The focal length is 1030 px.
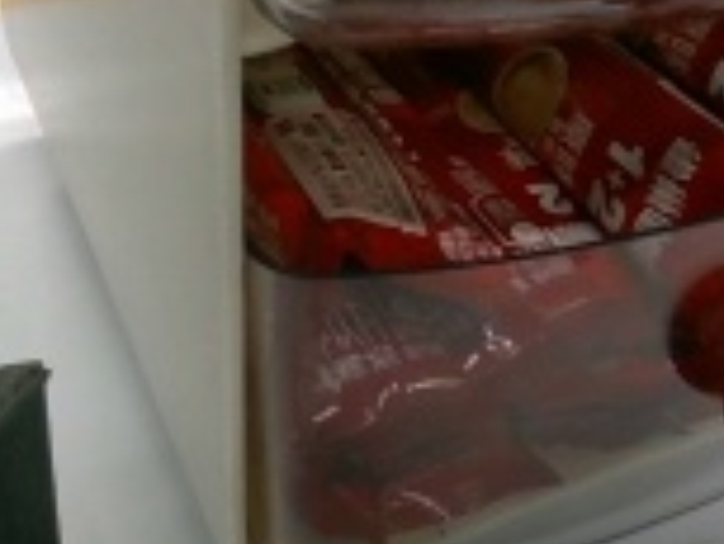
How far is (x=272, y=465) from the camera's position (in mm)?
117

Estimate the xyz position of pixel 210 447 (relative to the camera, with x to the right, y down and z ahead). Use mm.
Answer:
(-19, 22, 127)

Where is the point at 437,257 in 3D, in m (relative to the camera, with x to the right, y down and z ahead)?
(0.009, -0.001, 0.119)

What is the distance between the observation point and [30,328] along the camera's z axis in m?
0.20

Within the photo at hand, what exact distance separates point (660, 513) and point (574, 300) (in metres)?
0.07

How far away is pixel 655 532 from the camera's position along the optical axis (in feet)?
0.57

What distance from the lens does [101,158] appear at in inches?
5.94

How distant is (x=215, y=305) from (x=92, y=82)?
47mm

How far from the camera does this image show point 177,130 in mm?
102

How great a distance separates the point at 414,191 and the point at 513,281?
21 millimetres

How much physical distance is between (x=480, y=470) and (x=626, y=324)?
27 millimetres

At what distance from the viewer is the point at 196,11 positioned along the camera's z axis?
86 millimetres

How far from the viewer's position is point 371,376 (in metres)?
0.12

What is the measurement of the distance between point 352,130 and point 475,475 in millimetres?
48

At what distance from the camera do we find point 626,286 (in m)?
0.12

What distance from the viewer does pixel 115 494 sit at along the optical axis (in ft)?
0.57

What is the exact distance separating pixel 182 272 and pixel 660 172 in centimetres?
6.4

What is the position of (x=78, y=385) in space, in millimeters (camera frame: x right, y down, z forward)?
(-54, 22, 193)
